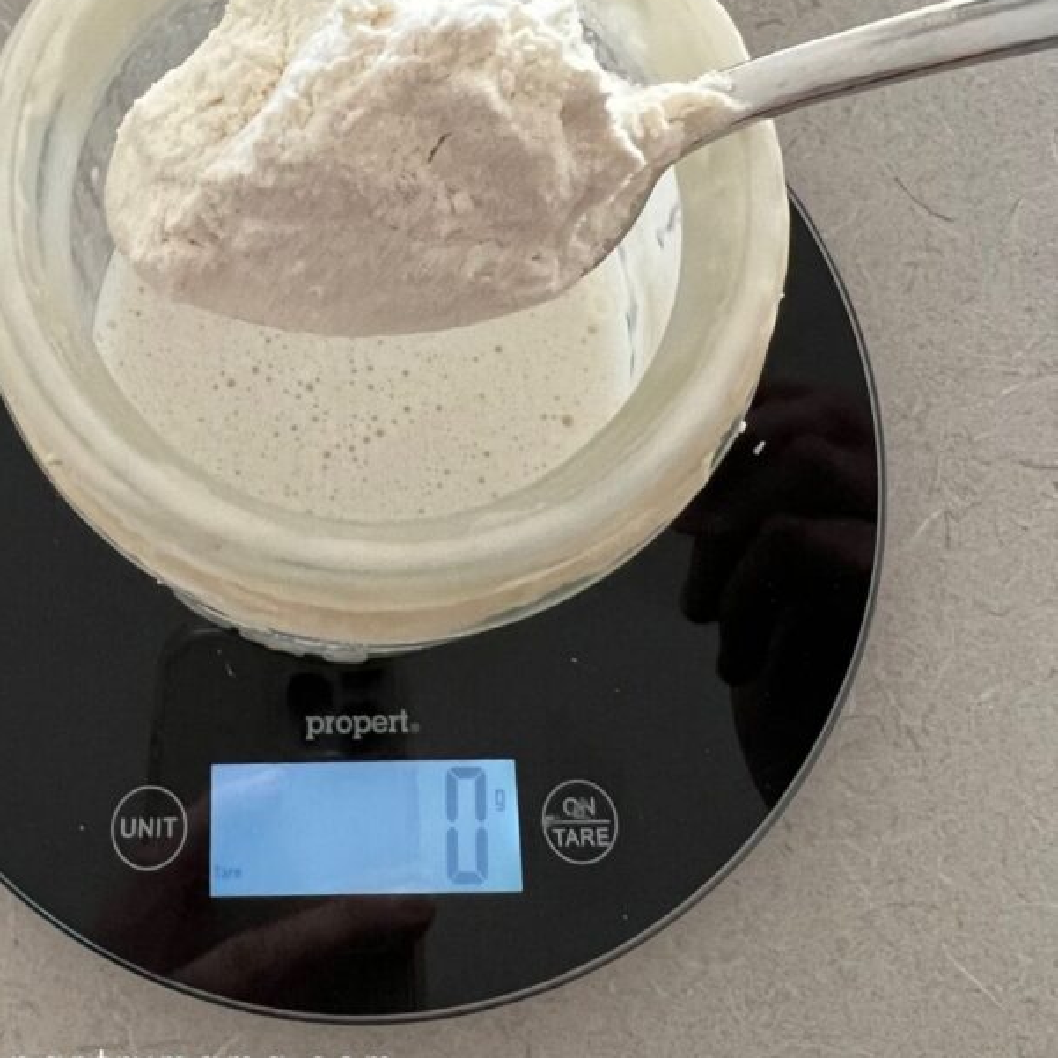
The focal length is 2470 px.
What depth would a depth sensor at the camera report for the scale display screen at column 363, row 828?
~14.8 inches
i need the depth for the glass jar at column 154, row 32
~14.6 inches
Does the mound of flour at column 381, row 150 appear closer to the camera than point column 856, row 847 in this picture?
yes
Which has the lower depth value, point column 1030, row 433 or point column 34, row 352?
point column 34, row 352
